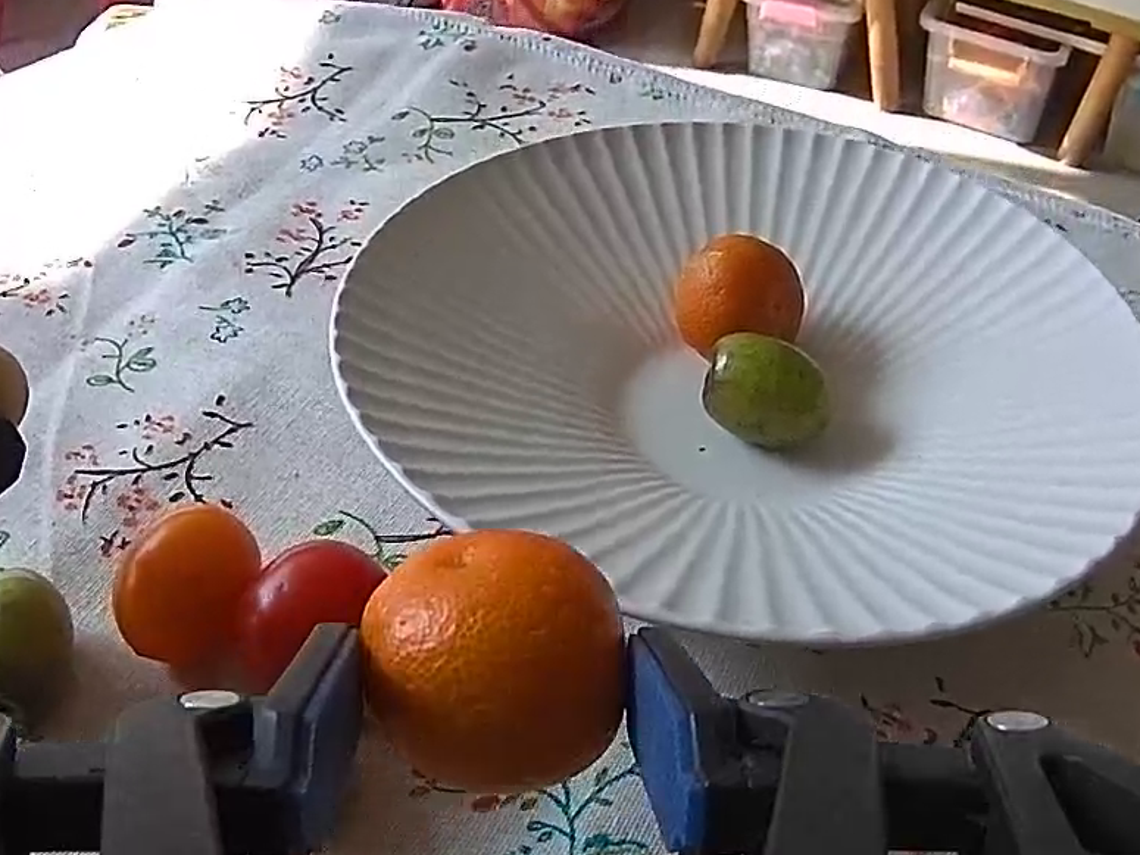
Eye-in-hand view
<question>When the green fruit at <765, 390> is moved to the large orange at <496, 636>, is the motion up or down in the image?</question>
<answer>down</answer>
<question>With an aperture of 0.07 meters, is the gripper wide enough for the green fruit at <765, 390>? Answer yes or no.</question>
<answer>yes</answer>
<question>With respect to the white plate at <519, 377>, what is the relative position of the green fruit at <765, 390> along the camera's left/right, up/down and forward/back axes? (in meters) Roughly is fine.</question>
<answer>0.06 to the right, 0.00 down and 0.02 back</answer>
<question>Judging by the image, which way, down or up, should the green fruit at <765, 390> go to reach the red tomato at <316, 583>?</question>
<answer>down</answer>
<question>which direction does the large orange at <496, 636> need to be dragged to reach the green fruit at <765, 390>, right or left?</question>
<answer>right</answer>
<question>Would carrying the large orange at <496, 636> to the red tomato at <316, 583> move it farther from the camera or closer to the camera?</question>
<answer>farther</answer>
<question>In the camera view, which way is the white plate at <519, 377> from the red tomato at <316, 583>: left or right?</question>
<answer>right</answer>
